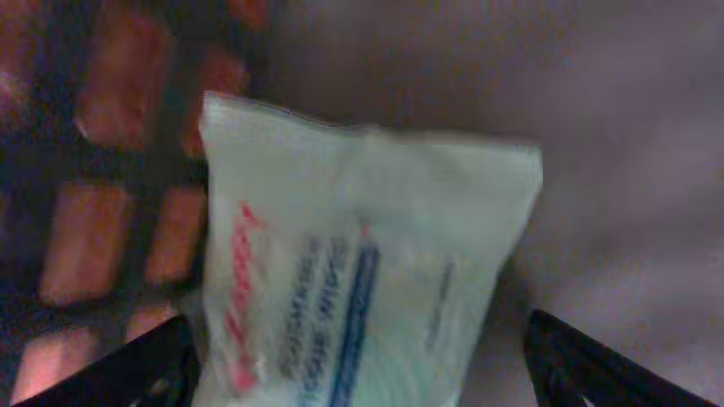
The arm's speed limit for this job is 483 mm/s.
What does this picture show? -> A blurry close-up shows a pale packet with red and dark blue printing between dark gripper tips, with a dark surface and reddish-brown blocks behind it.
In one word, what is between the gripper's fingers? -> Packet
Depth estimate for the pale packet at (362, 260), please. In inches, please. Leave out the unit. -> 3.3
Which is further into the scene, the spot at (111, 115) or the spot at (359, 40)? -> spot at (359, 40)
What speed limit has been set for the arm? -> The arm's speed limit is 483 mm/s.
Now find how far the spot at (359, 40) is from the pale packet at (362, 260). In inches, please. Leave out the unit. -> 2.5
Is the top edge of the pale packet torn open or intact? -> The top edge of the packet looks intact, with no tear visible.
